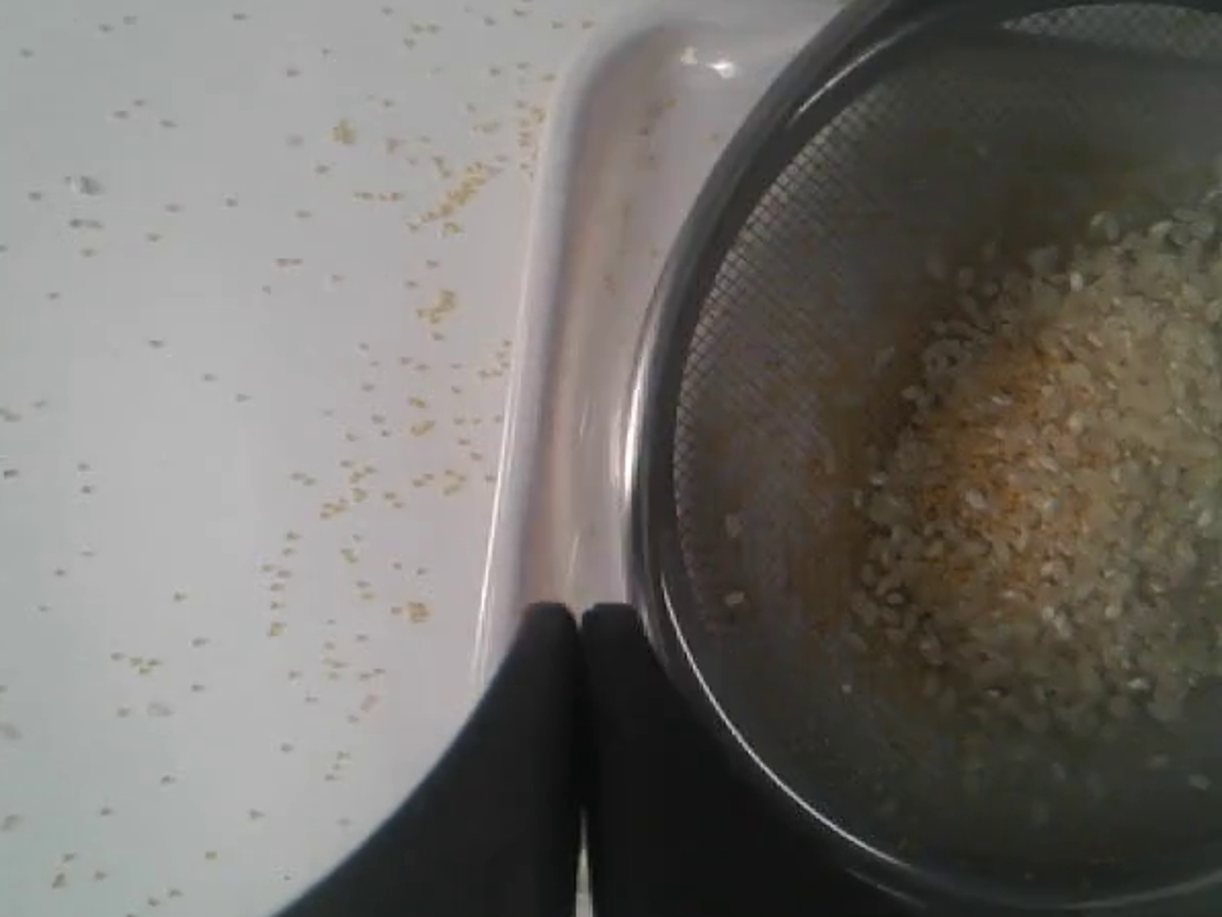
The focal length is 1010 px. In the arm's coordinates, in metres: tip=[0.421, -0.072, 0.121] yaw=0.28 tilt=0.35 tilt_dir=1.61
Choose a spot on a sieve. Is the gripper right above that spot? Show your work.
Sieve: at (983, 105)
Going straight down, the gripper lands at: (533, 549)
Offset right in the image ≈ 0.091 m
Offset up in the image ≈ 0.091 m
Image right, in the arm's axes = (cos(yaw), sin(yaw)) = (cos(0.28), sin(0.28)) = (0.961, 0.276)
Image up, in the arm's axes = (-sin(yaw), cos(yaw)) = (-0.276, 0.961)
Move = offset right × image right + offset up × image up = 0.091 × (0.961, 0.276) + 0.091 × (-0.276, 0.961) = (0.062, 0.113) m
New position = tip + move = (0.421, -0.072) + (0.062, 0.113) = (0.483, 0.041) m
Length of the move = √(0.062² + 0.113²) = 0.129 m
Lined up (within 0.02 m)? 0.129 ≥ 0.02, so no
